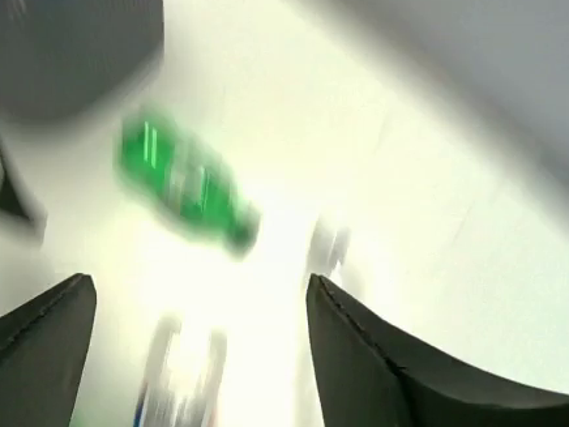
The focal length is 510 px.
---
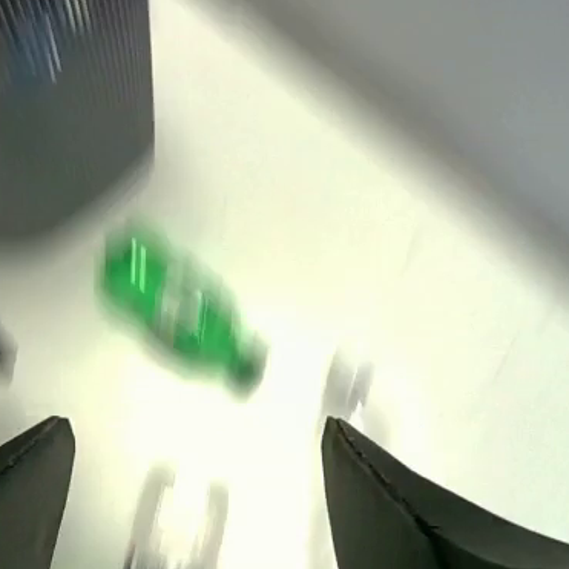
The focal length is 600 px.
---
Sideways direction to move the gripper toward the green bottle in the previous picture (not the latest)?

left

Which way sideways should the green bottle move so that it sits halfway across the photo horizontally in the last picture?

right

